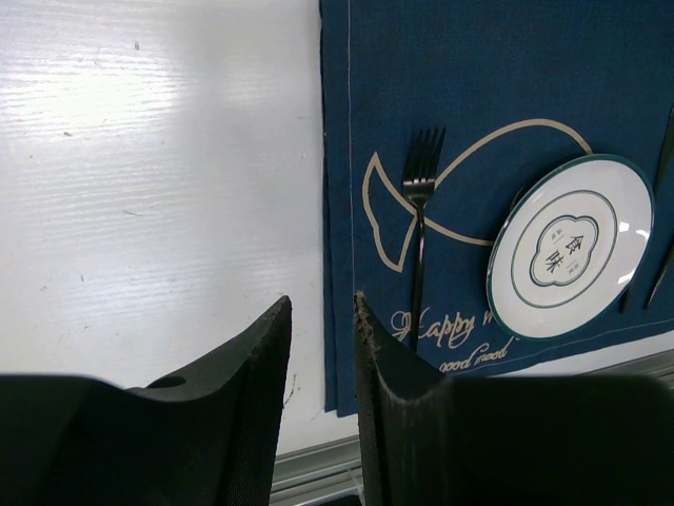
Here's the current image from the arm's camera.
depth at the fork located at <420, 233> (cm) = 33
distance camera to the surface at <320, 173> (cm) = 29
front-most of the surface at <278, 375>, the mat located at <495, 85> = surface at <278, 375>
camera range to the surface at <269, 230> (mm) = 296
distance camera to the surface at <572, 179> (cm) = 35
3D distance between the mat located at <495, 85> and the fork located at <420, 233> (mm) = 120
